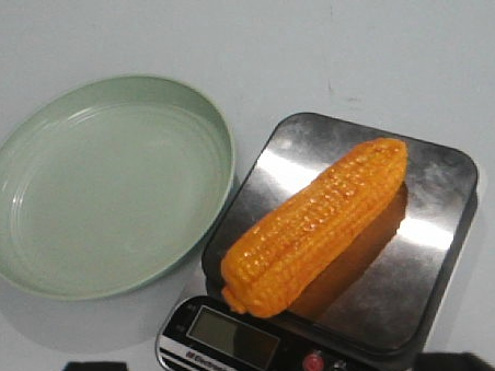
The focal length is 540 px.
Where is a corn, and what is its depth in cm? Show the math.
Location: (294, 243)
Opposite edges: (229, 306), (397, 139)
Size in pixels = √((397 - 229)² + (306 - 139)²) = 237 px
Real size ≈ 13.6 cm
Distance from the camera = focal length × real size / size in pixels = 540 × 13.6 / 237 = 31.0 cm
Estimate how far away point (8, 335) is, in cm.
38.0
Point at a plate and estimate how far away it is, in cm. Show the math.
Location: (108, 185)
Opposite edges: (11, 282), (200, 93)
Size in pixels = √((200 - 11)² + (282 - 93)²) = 267 px
Real size ≈ 19.6 cm
Distance from the camera = focal length × real size / size in pixels = 540 × 19.6 / 267 = 39.6 cm
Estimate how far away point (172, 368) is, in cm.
32.0
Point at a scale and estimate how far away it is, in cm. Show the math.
Location: (320, 369)
Opposite edges: (223, 215), (433, 320)
Size in pixels = √((433 - 223)² + (320 - 215)²) = 235 px
Real size ≈ 14.2 cm
Distance from the camera = focal length × real size / size in pixels = 540 × 14.2 / 235 = 32.6 cm
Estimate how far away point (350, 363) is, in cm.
30.2
